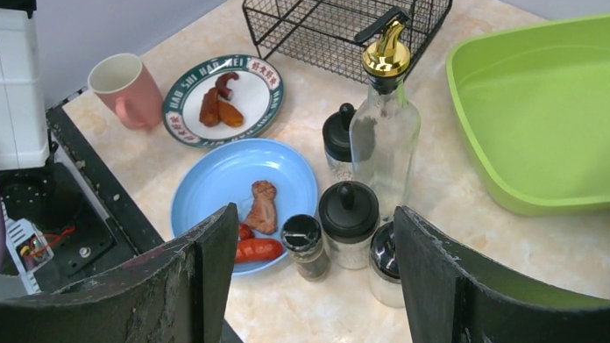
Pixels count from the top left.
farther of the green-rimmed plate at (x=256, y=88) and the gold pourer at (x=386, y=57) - the green-rimmed plate
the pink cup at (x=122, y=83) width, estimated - 77 mm
